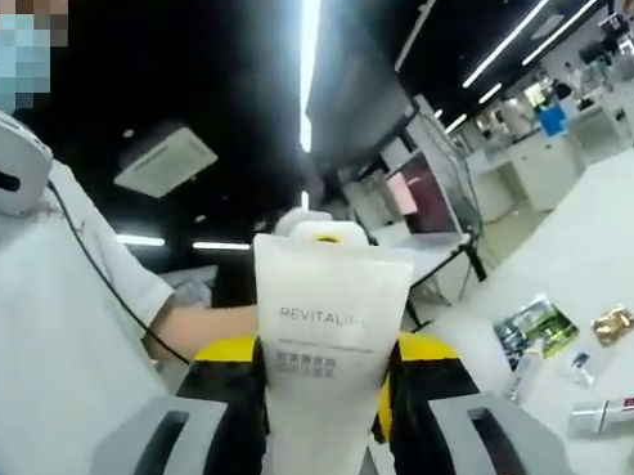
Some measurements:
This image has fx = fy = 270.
### Need to know the nearer one: point column 463, row 1 or the green packet seen at column 536, row 325.
the green packet seen at column 536, row 325

### Which is at a greater distance from the camera, point column 495, row 213 or point column 187, row 278?
point column 187, row 278

### Is point column 531, row 95 less than 7.4 ft out from the lens? Write 1 for yes and 0 for no.
0

### How far is it from point column 271, row 30 over to the green packet seen at column 536, row 325, in feet? Roughly is fine.
8 ft

### What's the camera depth reading for point column 389, row 119, in feet? Roughly is fine.
2 ft

### Work out how far point column 214, row 228 is from the camera's viewpoint. Give it in feet. Roughly is fine.
16 ft

